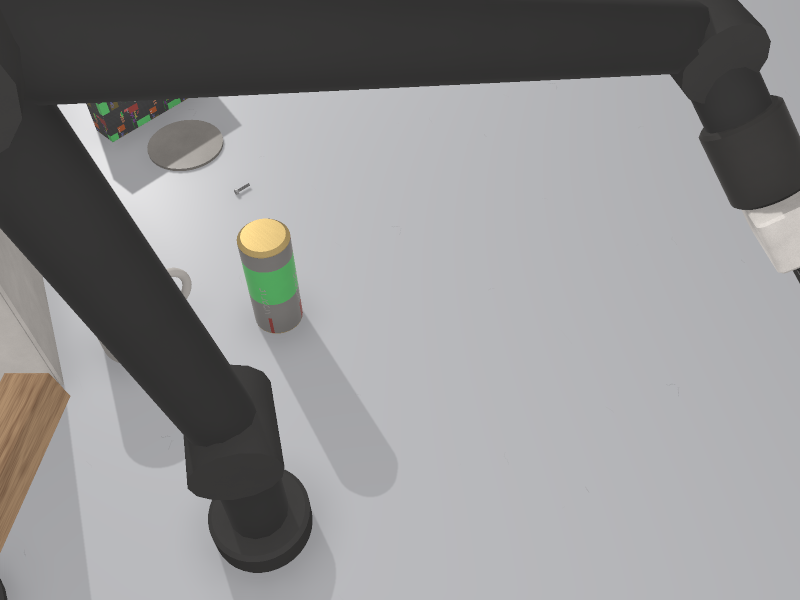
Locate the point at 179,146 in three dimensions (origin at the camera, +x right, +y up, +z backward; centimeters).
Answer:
(-29.8, 20.8, -103.9)

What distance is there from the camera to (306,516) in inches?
27.00

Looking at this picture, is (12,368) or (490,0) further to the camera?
(12,368)

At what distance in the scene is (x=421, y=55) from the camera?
41.3cm

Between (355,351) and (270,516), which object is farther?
(355,351)

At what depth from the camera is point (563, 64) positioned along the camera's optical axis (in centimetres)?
48.7

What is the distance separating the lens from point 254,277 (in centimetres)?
77.5

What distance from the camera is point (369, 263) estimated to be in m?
0.915

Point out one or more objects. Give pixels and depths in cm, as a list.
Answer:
- can (270, 274): 76.8 cm

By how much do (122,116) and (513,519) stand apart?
735 mm

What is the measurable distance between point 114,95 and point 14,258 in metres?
0.520

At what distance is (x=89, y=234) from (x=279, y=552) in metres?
0.393

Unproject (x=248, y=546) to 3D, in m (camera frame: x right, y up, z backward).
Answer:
(-0.131, -0.214, -0.667)

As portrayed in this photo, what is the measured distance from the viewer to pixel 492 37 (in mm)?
438

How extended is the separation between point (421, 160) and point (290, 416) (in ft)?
1.360

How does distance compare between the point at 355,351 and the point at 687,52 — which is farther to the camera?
the point at 355,351

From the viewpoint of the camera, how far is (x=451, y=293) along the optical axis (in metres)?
0.887

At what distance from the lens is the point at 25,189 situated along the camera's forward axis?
33.3 cm
